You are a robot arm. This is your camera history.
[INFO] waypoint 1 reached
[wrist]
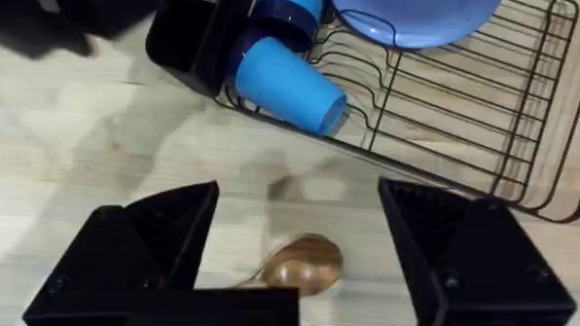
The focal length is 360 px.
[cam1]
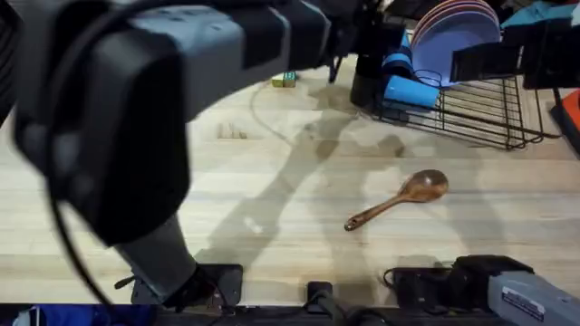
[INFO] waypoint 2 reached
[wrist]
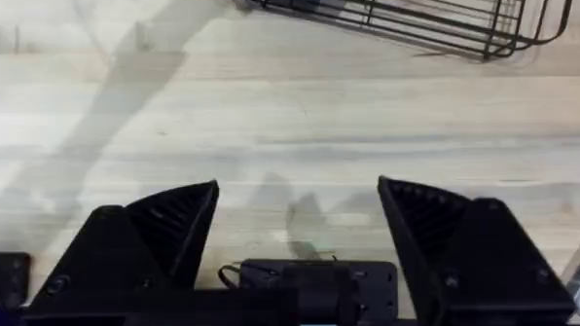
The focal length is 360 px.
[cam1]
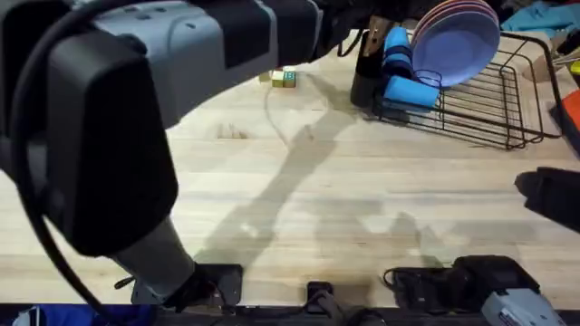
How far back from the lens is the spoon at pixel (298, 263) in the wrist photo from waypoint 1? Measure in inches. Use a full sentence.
Seen from the camera, the spoon at pixel (298, 263) in the wrist photo from waypoint 1 lies at a depth of 16.1 in.

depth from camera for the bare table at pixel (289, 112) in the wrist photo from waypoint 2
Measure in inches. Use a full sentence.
In camera coordinates, the bare table at pixel (289, 112) in the wrist photo from waypoint 2 has a depth of 19.2 in.

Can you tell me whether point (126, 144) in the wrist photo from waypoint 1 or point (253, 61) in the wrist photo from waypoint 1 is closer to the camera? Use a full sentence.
Comparing point (126, 144) in the wrist photo from waypoint 1 and point (253, 61) in the wrist photo from waypoint 1, the smaller distance from the camera belongs to point (253, 61) in the wrist photo from waypoint 1.

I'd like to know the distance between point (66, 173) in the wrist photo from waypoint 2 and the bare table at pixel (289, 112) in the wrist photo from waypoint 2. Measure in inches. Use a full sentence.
Going straight from point (66, 173) in the wrist photo from waypoint 2 to the bare table at pixel (289, 112) in the wrist photo from waypoint 2 covers 12.8 in.

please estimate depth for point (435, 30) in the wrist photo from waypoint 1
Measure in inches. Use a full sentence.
The range from the camera to point (435, 30) in the wrist photo from waypoint 1 is 16.0 in.

